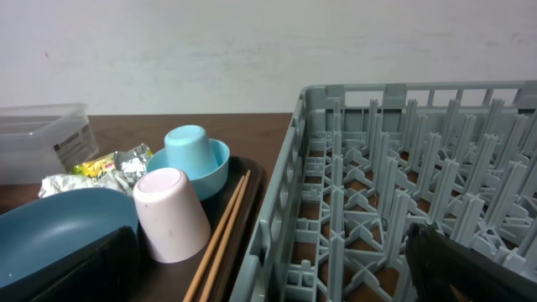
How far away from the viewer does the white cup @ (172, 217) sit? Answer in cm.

roughly 26.9 cm

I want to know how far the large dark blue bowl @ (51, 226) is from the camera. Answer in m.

roughly 0.334 m

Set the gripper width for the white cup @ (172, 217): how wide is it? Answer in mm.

roughly 62 mm

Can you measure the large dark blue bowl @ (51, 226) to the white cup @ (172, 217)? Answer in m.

roughly 0.187 m

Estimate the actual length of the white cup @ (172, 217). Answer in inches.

roughly 3.9 in

